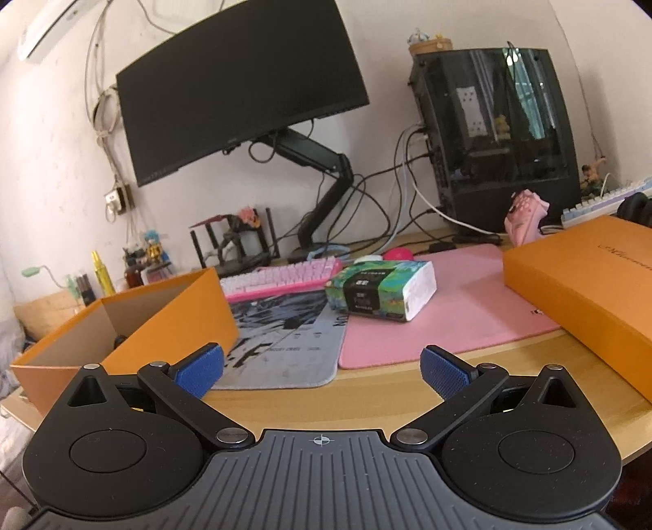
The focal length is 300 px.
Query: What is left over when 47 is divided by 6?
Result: 5
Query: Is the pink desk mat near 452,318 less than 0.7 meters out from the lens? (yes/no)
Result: Yes.
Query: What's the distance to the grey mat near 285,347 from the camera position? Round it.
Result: 0.39 meters.
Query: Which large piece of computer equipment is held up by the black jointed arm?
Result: the monitor
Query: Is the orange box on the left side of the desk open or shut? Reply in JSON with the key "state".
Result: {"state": "open"}
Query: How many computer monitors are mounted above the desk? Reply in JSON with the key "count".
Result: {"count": 1}
